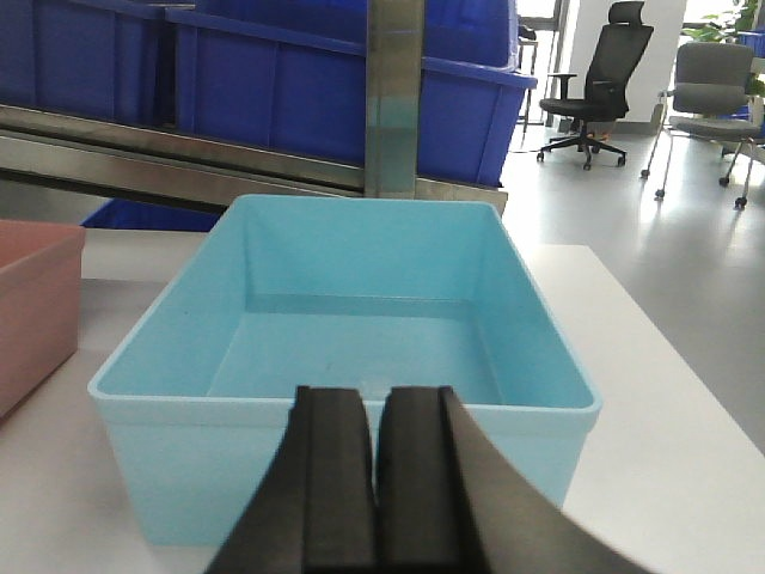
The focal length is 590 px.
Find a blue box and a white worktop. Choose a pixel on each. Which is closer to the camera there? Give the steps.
Blue box: at (169, 455), depth ≈ 28.9 cm
White worktop: at (646, 419), depth ≈ 44.1 cm
Comparison: 28.9 < 44.1
Answer: blue box
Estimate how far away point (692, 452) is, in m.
0.410
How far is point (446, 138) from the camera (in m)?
0.793
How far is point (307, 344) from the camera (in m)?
0.509
